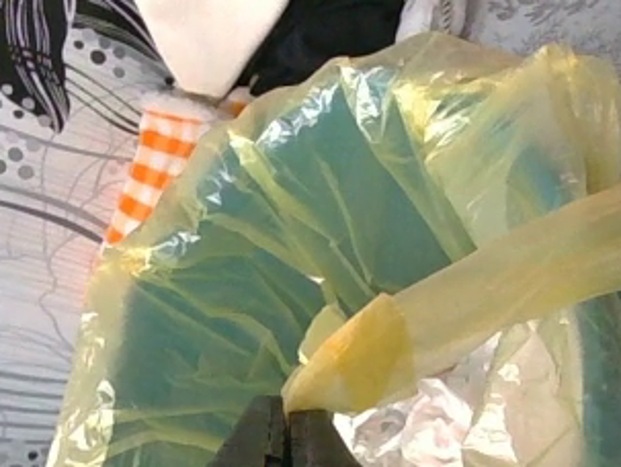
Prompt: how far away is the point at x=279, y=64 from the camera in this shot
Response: The camera is 710 millimetres from the point at x=279, y=64.

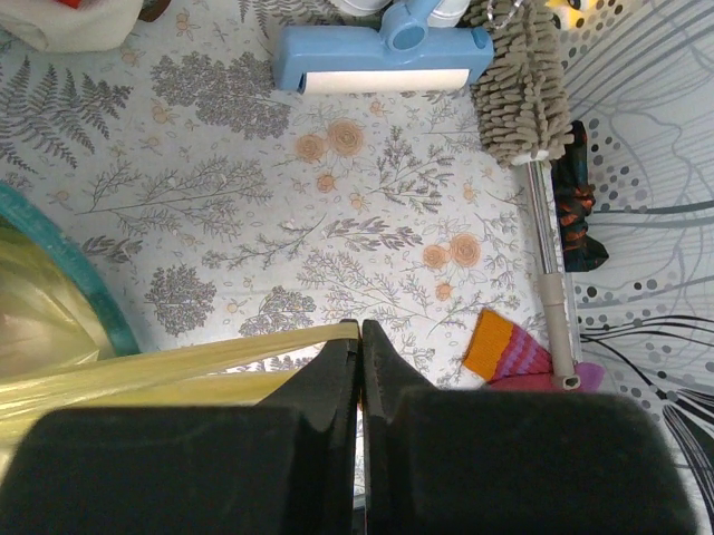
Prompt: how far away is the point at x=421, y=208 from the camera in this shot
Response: The camera is 477 millimetres from the point at x=421, y=208.

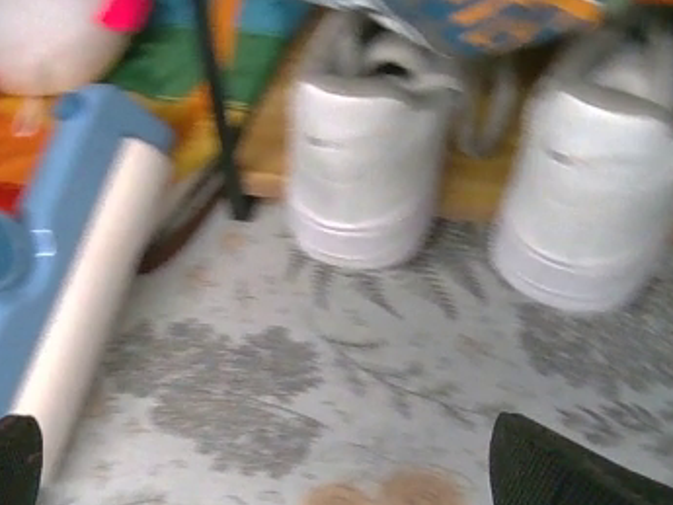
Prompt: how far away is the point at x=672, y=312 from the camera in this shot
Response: The camera is 423 millimetres from the point at x=672, y=312.

